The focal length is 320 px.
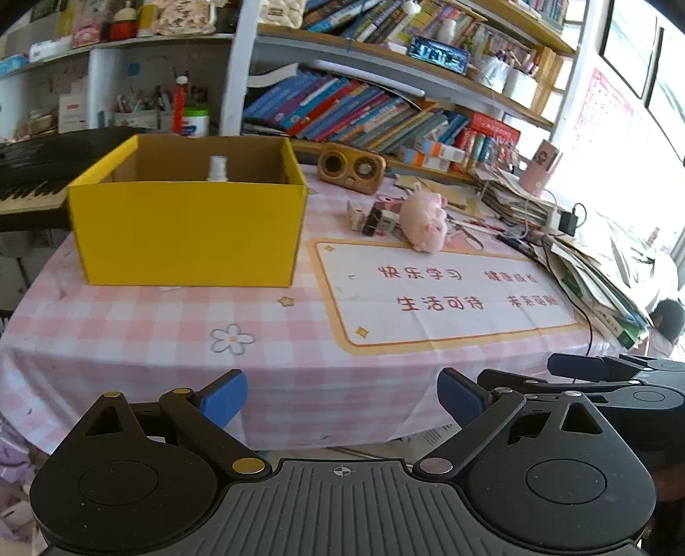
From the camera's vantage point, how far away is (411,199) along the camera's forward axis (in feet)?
1.642

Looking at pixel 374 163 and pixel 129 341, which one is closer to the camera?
pixel 129 341

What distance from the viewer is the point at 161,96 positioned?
2.187 ft

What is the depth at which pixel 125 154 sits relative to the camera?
0.326 m

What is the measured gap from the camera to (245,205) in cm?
27.5

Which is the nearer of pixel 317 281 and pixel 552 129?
pixel 317 281

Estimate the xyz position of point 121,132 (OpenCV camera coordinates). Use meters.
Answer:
(-0.525, -0.386, 0.547)

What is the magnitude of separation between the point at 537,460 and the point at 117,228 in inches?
13.39

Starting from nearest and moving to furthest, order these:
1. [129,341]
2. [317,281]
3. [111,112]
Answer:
[129,341], [317,281], [111,112]

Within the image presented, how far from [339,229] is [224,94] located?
45.9 cm

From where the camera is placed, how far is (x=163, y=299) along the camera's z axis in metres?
0.291

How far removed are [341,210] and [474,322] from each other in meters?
0.302

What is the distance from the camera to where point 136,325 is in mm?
257

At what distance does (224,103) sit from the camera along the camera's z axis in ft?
1.957

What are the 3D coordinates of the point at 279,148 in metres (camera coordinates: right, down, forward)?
(-0.096, -0.220, 0.437)

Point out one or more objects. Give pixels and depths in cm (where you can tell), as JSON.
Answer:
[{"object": "yellow cardboard box", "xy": [189, 231], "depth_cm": 27.5}, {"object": "piano keyboard", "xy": [34, 180]}, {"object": "pink plush pig", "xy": [424, 223], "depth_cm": 47.2}, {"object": "white bottle", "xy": [217, 169], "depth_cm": 30.3}, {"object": "wooden radio", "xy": [351, 167], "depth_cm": 61.7}]

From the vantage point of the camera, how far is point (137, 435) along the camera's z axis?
2.45 inches

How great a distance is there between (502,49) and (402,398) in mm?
957
